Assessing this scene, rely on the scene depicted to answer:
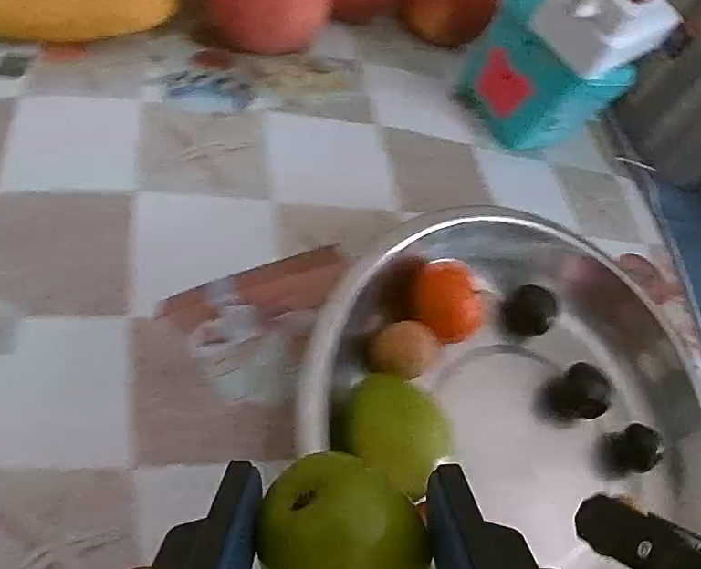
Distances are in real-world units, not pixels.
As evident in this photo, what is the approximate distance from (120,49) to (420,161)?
18.3cm

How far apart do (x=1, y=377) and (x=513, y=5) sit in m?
0.331

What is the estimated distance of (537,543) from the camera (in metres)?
0.226

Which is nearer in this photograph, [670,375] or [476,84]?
[670,375]

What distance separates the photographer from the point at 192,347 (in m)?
0.216

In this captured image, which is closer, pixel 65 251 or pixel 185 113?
pixel 65 251

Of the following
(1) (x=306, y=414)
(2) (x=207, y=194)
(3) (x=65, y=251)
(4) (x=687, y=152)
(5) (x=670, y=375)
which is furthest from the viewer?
(4) (x=687, y=152)

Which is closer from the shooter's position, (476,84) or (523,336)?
(523,336)

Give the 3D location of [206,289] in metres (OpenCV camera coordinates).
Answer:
(-0.060, 0.002, 0.230)

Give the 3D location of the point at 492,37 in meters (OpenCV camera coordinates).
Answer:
(0.090, -0.158, 0.326)

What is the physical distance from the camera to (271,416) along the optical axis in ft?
0.706

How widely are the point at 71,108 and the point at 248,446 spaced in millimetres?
188

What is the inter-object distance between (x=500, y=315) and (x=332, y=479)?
19.2cm

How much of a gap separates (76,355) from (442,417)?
14.3cm

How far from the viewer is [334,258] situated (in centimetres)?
26.0

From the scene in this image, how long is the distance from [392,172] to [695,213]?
302 millimetres

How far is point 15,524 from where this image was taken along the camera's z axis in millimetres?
160

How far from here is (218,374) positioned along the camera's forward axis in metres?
0.215

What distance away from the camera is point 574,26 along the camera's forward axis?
26.1 cm

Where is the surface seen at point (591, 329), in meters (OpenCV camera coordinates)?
(0.134, 0.023, 0.292)

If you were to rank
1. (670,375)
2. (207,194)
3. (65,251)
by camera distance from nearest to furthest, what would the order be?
(65,251) → (207,194) → (670,375)

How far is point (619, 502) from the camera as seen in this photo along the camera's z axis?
0.169 metres

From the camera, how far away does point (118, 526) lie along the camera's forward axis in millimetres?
174
